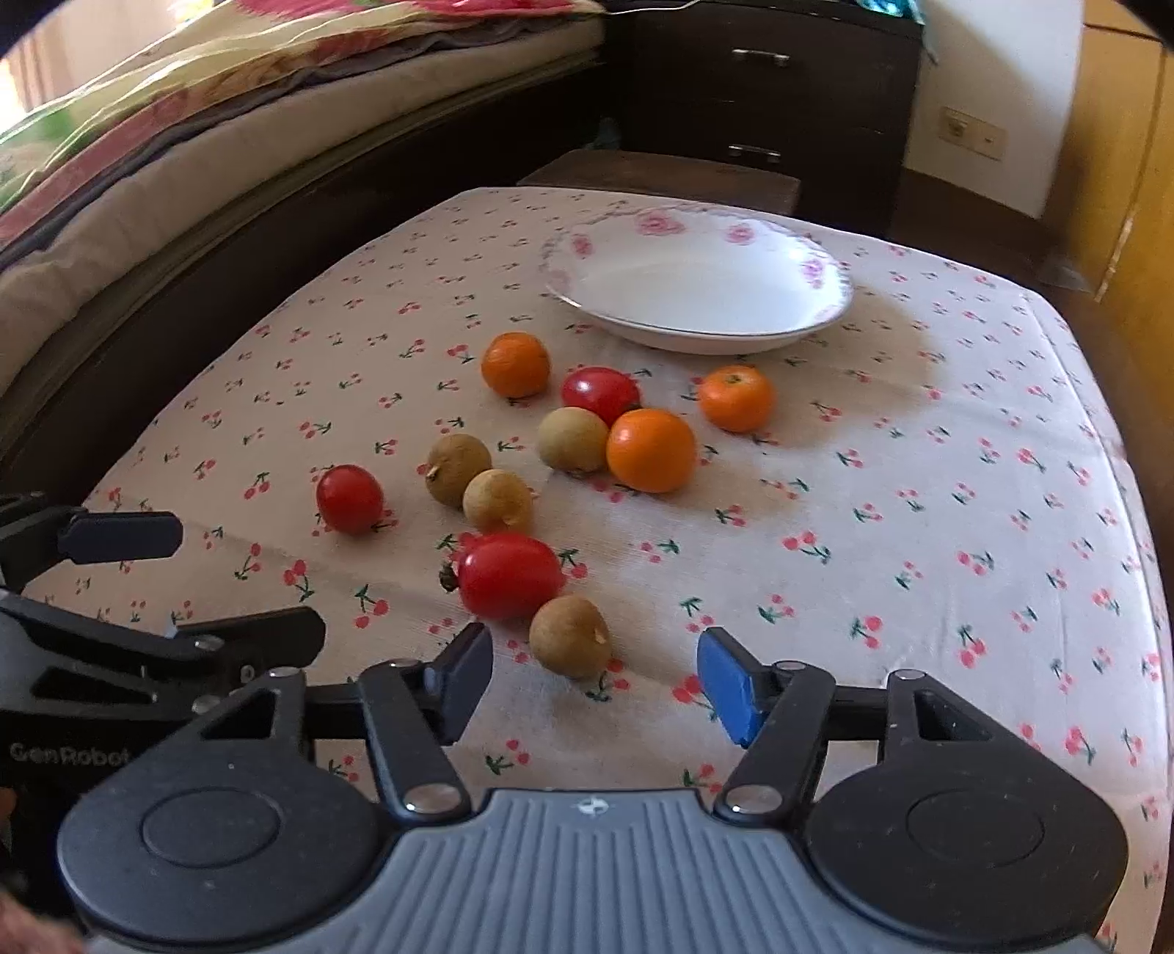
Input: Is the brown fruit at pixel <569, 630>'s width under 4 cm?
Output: yes
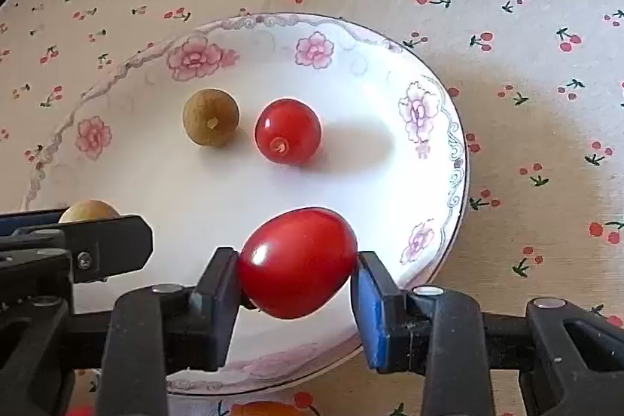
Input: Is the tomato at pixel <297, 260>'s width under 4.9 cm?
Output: yes
